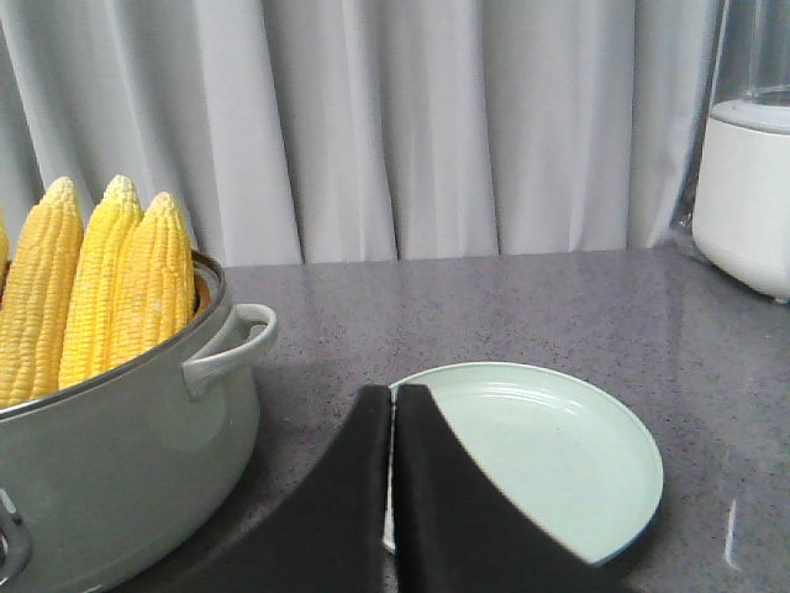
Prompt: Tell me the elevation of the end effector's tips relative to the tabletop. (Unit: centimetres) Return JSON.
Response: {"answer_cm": 20.6}

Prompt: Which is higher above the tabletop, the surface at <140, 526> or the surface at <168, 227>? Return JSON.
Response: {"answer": "surface at <168, 227>"}

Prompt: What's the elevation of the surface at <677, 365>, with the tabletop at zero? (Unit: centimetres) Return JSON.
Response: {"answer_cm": 0.0}

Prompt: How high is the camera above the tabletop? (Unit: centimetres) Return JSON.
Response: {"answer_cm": 28.0}

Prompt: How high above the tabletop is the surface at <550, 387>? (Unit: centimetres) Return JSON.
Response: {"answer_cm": 2.4}

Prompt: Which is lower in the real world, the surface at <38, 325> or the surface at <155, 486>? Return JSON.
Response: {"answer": "surface at <155, 486>"}

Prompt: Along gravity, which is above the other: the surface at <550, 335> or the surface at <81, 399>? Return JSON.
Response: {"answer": "surface at <81, 399>"}

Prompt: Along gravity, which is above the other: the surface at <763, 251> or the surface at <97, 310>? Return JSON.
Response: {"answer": "surface at <97, 310>"}

